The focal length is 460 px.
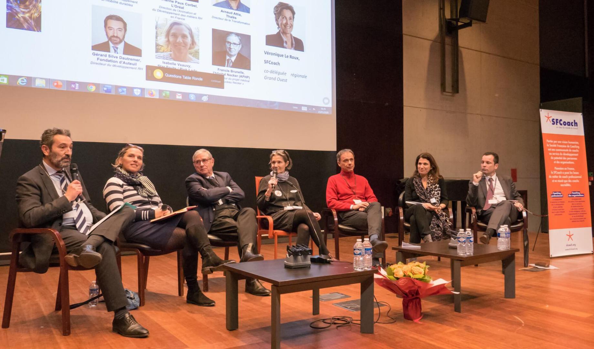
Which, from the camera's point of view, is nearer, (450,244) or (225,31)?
(450,244)

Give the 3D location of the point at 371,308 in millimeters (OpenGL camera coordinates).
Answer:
(365, -657, -2271)

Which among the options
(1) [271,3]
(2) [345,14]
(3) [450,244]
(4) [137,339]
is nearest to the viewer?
(4) [137,339]

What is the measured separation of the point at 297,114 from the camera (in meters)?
5.33

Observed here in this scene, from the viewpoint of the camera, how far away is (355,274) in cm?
221

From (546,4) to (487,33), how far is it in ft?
4.50

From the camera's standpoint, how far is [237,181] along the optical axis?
512 centimetres

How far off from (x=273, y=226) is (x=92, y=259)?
5.45 feet

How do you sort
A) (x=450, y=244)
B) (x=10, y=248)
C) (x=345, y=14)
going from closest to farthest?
(x=450, y=244) → (x=10, y=248) → (x=345, y=14)

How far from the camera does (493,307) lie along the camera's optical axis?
276cm

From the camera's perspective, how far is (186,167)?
4809 millimetres

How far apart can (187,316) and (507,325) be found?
5.57ft

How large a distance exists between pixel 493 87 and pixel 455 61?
1.05 metres

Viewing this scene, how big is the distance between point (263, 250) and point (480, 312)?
2726 mm

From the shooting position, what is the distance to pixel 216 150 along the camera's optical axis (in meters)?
4.95

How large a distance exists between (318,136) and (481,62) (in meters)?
3.51

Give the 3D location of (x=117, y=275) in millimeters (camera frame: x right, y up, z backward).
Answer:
(-887, -498, -2287)

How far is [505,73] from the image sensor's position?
7.73 metres

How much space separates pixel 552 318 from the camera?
2.52 metres

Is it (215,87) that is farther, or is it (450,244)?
(215,87)

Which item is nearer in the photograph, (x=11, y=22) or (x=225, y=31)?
(x=11, y=22)

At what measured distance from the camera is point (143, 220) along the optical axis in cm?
283

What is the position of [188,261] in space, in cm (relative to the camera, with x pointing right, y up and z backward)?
(-67, -53, -285)
